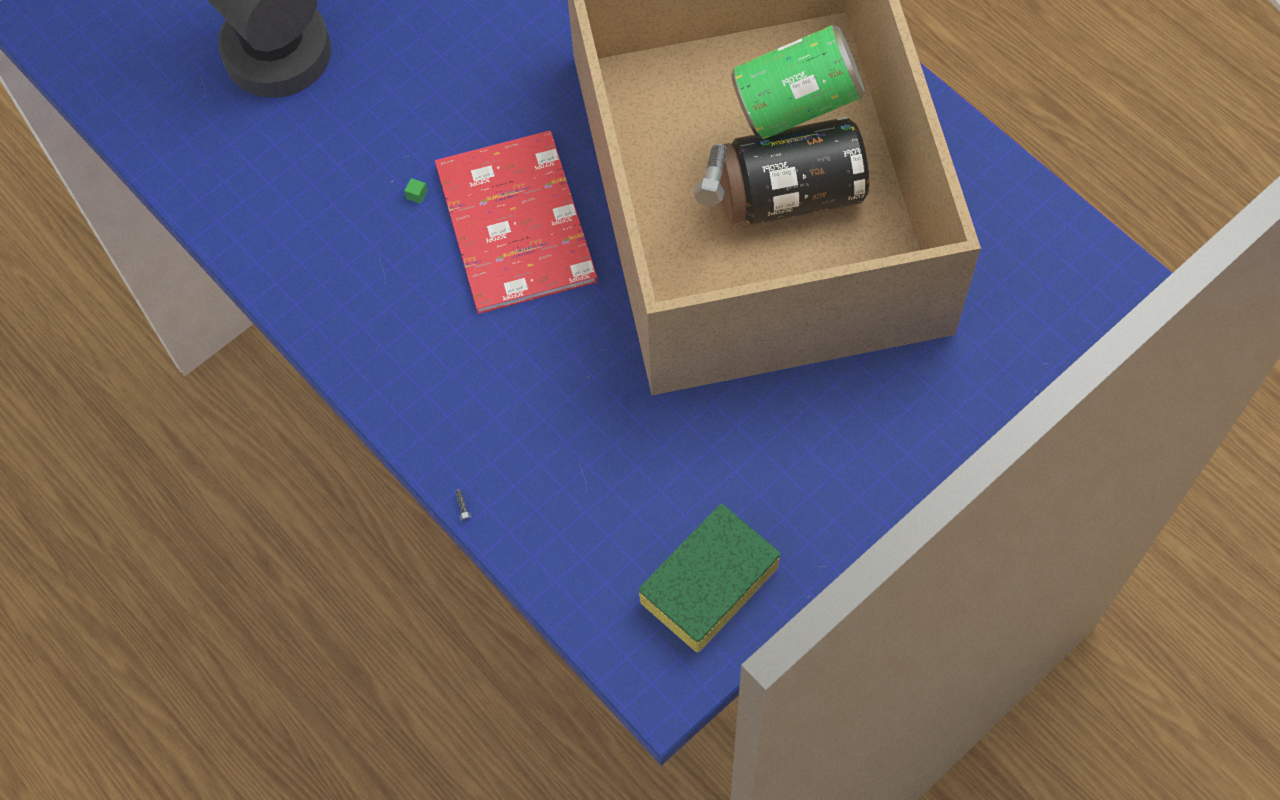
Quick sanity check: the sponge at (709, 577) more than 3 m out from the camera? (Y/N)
N
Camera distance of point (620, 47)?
1.9 m
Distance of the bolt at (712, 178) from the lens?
1.7 m
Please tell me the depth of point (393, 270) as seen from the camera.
1.8 m
